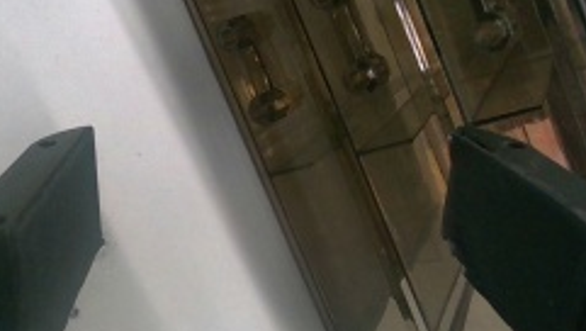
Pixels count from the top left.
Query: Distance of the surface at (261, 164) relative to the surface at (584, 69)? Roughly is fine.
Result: ~0.10 m
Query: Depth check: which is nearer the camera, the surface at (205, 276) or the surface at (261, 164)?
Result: The surface at (205, 276)
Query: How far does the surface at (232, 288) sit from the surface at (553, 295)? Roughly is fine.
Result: ~0.10 m
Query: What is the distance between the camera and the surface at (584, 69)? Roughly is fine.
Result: ~0.13 m
